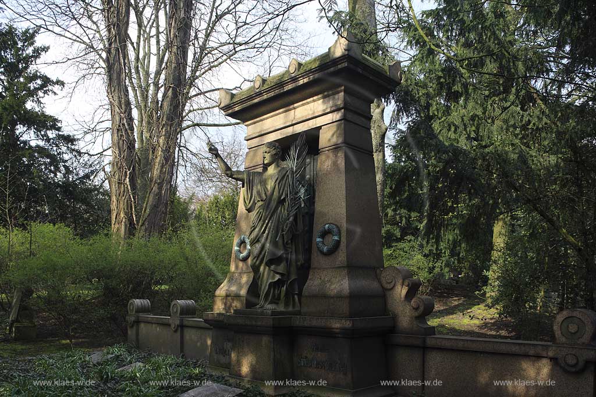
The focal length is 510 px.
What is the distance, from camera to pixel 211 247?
45.6 ft

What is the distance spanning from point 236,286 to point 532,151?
9250mm

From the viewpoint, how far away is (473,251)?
49.3ft

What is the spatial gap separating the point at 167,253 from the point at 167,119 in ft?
18.6

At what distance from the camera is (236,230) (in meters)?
7.77

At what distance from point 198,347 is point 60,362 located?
2.07 meters

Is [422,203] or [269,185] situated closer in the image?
[269,185]

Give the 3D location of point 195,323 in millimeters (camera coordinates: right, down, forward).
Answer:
(-1665, 2040, 8281)

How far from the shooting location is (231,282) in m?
7.39

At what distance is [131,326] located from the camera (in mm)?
10156

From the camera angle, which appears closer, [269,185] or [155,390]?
[155,390]

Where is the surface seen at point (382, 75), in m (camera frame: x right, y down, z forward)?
(1.13, -1.64, 6.77)

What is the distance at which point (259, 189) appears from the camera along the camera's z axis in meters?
7.06

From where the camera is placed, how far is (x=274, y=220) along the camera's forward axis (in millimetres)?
6648

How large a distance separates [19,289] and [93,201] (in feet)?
38.5

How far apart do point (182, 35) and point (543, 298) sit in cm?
1308

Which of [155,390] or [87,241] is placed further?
[87,241]

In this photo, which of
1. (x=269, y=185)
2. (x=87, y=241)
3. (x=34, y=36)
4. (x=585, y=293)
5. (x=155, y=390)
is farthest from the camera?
(x=34, y=36)

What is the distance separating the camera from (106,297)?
39.2ft

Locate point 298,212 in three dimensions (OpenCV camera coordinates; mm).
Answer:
(4, 183, 6641)

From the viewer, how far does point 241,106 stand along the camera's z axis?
7.73 m

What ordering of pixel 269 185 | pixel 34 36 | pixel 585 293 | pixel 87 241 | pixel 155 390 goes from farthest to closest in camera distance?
pixel 34 36 → pixel 87 241 → pixel 585 293 → pixel 269 185 → pixel 155 390

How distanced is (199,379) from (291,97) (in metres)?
3.97
